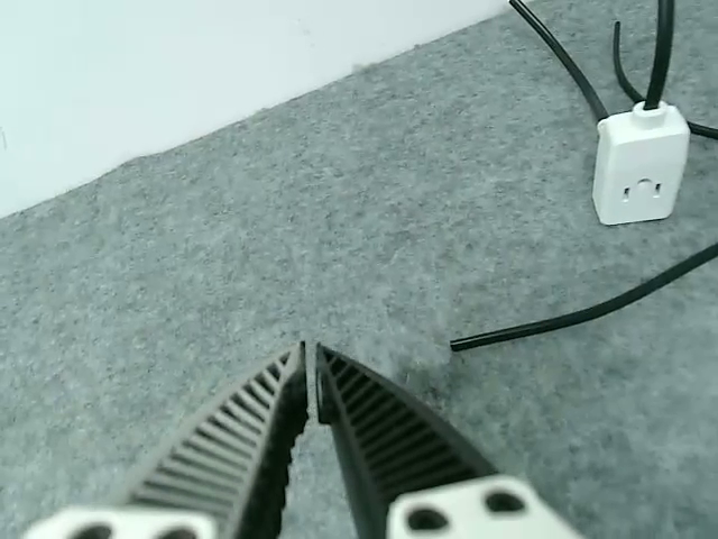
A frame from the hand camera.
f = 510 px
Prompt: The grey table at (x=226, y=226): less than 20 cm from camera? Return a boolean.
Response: False

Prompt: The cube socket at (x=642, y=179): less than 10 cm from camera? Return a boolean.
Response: False

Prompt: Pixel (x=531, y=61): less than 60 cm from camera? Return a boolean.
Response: True

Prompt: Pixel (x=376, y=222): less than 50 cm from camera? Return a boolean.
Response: True

